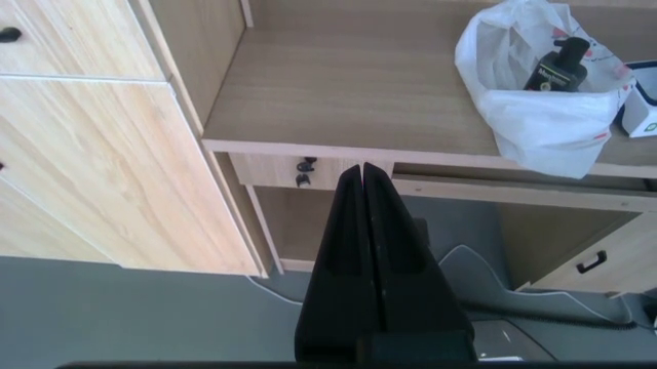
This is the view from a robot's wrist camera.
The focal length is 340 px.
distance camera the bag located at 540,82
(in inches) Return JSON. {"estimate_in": 20.7}
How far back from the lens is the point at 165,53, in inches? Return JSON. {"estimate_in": 17.6}
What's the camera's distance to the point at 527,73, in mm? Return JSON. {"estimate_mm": 631}
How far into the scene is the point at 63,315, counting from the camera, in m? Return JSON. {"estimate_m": 1.077}
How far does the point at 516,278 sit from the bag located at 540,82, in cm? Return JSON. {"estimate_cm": 76.8}
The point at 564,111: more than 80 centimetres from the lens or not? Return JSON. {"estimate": false}
